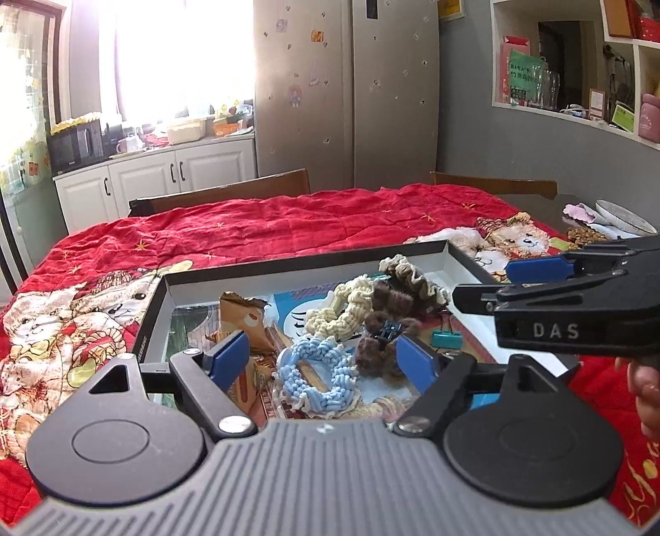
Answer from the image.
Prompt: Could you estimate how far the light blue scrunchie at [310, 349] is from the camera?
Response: It's roughly 22.4cm from the lens.

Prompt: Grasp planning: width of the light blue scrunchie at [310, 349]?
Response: My estimate is 5.4cm.

